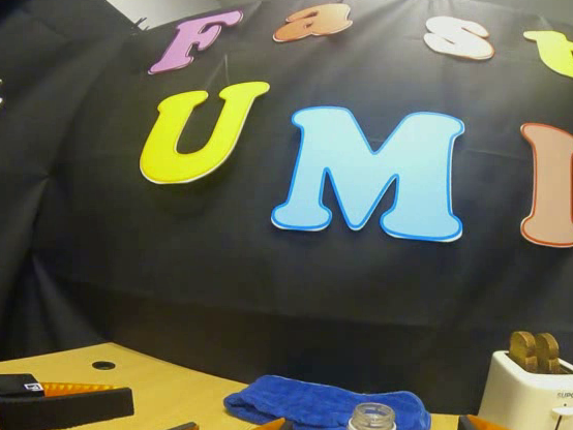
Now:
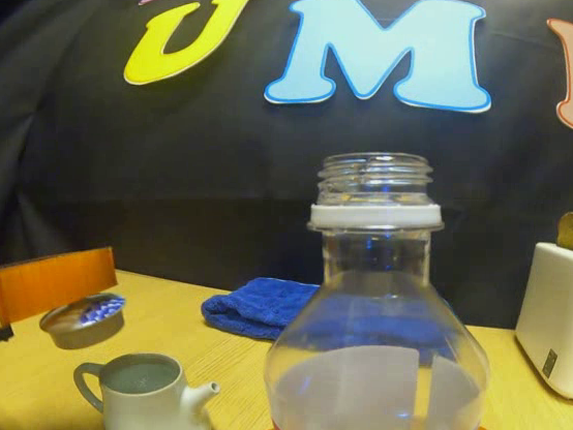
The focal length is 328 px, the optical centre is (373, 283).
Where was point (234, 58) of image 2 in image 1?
[242, 168]
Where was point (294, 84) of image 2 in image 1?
[296, 210]
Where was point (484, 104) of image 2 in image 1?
[456, 233]
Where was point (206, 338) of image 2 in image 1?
[230, 426]
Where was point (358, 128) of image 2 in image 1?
[350, 256]
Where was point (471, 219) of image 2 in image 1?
[443, 332]
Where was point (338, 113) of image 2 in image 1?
[334, 241]
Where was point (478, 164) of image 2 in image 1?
[448, 286]
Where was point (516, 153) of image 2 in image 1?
[481, 273]
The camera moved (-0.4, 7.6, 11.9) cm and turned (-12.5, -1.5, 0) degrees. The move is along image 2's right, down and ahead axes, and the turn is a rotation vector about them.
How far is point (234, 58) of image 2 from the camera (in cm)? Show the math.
Match in image 1: (242, 168)
Lens distortion: too large to triangulate
Estimated depth: about 39.8 cm
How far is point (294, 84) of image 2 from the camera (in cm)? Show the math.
Match in image 1: (296, 210)
Lens distortion: too large to triangulate
Estimated depth: about 40.2 cm
